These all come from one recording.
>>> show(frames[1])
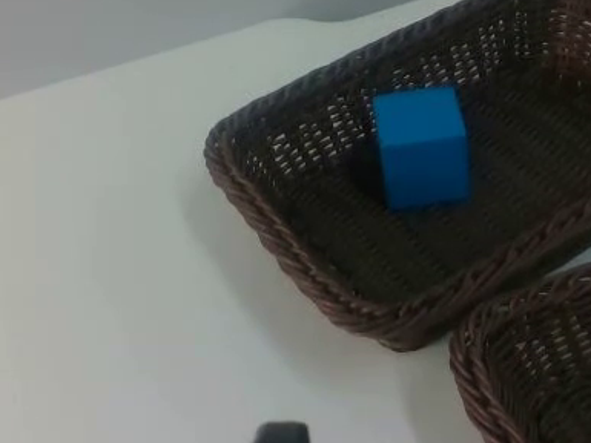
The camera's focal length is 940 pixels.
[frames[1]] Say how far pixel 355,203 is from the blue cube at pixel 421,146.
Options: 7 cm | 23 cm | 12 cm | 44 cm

7 cm

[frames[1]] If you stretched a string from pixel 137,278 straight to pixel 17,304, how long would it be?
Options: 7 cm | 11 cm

7 cm

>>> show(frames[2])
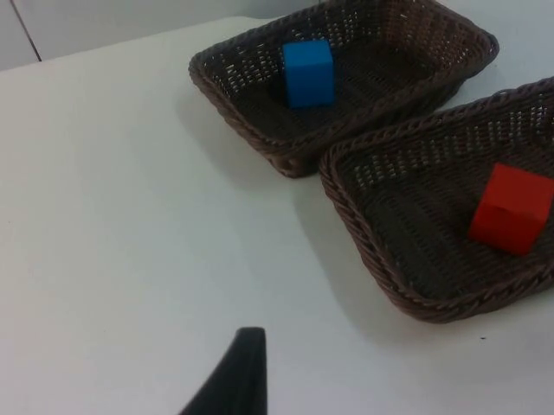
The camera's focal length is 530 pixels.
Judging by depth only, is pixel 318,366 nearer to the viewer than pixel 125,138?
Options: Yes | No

Yes

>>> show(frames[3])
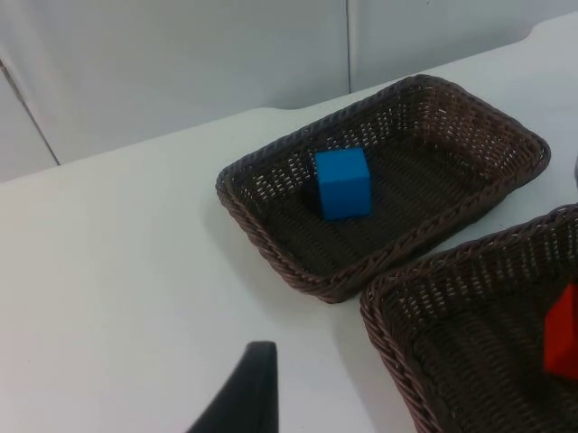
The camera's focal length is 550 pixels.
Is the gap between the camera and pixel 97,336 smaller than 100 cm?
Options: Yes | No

Yes

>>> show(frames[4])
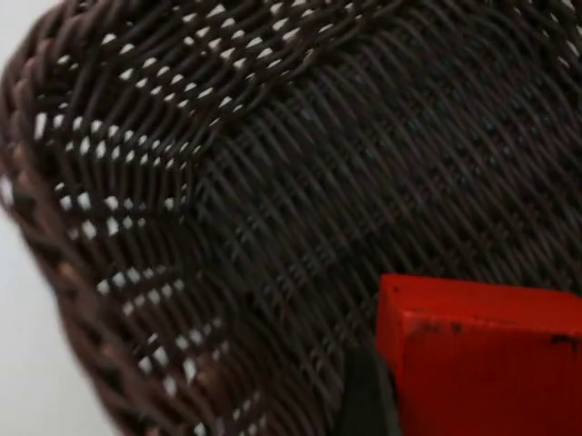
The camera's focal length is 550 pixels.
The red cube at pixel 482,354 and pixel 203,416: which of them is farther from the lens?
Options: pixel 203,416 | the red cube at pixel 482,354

pixel 203,416

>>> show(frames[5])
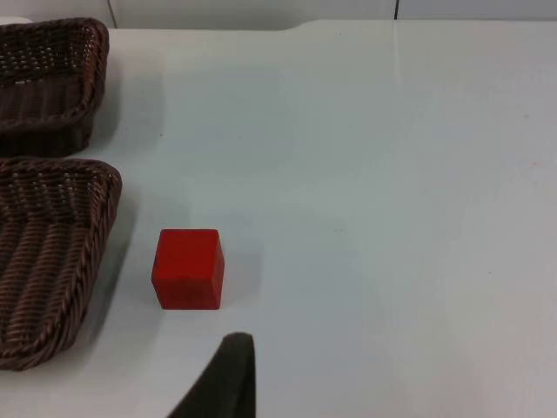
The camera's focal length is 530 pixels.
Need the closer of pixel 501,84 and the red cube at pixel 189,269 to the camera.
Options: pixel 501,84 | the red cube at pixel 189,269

the red cube at pixel 189,269

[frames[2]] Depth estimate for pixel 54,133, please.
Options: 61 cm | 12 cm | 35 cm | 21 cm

61 cm

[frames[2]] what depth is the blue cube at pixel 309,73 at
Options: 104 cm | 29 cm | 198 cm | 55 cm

55 cm

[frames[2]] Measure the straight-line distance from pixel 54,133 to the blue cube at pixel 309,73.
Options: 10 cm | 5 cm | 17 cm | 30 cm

30 cm

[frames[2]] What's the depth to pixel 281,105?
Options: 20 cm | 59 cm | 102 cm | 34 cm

59 cm

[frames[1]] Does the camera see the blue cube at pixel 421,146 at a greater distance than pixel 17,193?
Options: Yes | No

No

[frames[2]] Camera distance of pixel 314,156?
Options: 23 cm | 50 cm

50 cm

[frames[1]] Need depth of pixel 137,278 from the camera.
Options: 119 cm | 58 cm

58 cm

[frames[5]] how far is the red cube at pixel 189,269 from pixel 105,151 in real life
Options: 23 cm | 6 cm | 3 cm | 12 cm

23 cm

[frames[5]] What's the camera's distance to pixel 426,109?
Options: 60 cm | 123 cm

60 cm

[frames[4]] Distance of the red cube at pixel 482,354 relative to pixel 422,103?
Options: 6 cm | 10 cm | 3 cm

10 cm

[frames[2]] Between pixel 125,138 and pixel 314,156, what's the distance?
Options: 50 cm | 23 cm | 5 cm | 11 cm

23 cm

